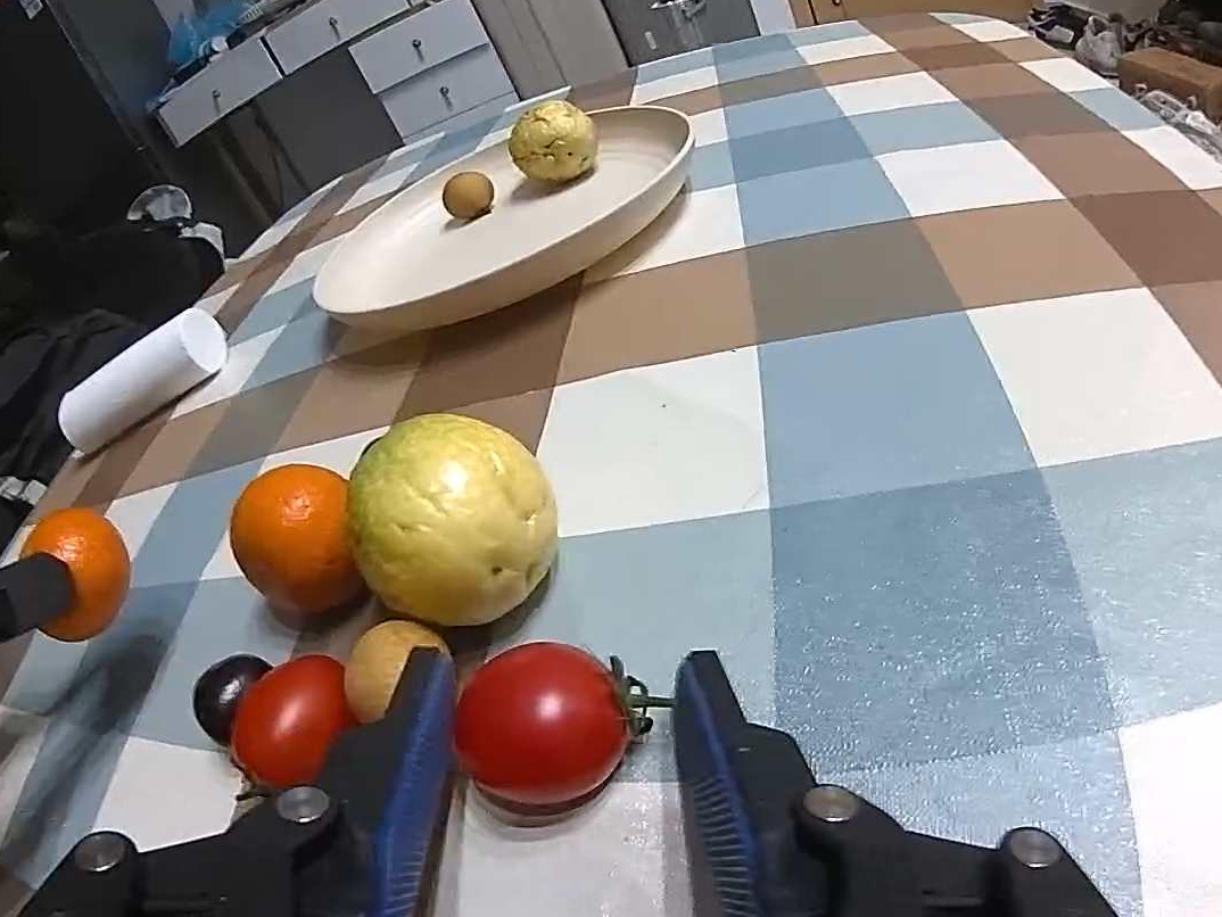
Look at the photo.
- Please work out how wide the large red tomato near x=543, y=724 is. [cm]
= 3.2
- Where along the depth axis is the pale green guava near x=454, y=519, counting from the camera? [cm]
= 14.6
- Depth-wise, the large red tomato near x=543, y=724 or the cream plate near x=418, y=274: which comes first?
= large red tomato
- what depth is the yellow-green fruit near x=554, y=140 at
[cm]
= 33.2
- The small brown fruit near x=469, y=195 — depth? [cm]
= 36.3
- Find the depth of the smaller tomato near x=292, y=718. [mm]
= 145
